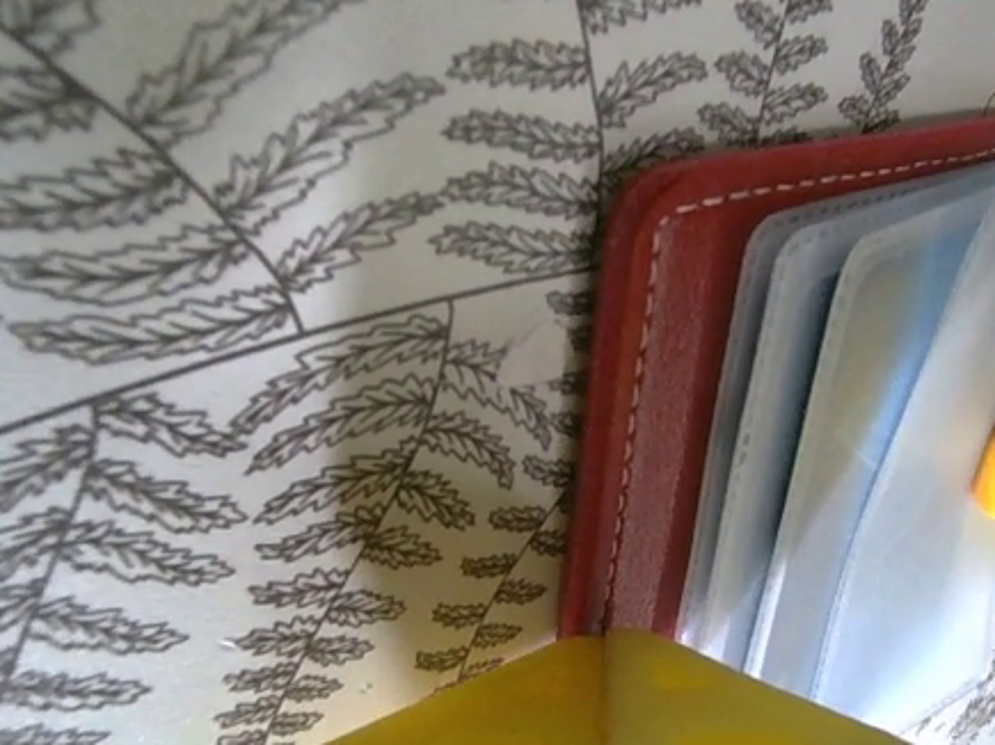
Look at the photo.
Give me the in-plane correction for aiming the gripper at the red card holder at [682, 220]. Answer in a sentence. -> Translate 6 millimeters right and 50 millimeters up.
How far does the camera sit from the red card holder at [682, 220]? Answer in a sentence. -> That's 73 millimeters.
